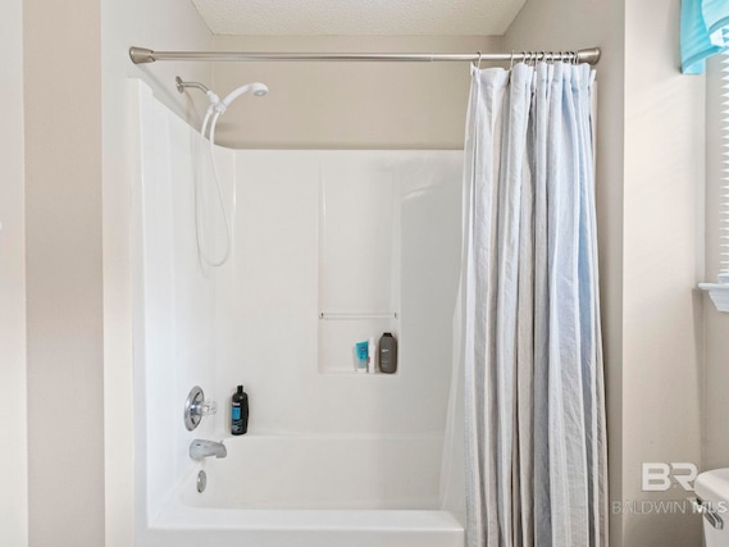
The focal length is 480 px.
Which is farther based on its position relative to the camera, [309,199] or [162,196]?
[309,199]

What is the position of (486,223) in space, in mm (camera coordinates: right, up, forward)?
(372, 153, 1462)

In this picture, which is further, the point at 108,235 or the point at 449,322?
the point at 449,322

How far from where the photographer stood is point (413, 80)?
95.7 inches

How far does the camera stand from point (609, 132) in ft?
4.86

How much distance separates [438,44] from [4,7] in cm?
184

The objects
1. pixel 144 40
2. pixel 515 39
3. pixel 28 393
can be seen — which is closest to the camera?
pixel 28 393

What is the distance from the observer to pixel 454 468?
62.3 inches

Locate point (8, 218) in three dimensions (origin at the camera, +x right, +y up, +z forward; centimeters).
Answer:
(-95, 15, 126)

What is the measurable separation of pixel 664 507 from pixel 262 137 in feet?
7.30

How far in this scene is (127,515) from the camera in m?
1.42

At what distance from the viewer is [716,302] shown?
135 centimetres

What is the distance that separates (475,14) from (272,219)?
1.35 metres

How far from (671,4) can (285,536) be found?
197cm

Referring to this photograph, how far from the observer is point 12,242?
4.17 feet

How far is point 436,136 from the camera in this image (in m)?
2.44

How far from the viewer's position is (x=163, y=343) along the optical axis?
5.49 ft

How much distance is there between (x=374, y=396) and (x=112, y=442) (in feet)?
4.17

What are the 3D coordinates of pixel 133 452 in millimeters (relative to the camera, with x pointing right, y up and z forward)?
(-703, -547, 1446)

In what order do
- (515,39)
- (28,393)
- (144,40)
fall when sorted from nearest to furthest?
(28,393) < (144,40) < (515,39)

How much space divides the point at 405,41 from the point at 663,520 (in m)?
2.27

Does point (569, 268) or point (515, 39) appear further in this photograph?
point (515, 39)

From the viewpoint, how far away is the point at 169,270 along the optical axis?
1.73m
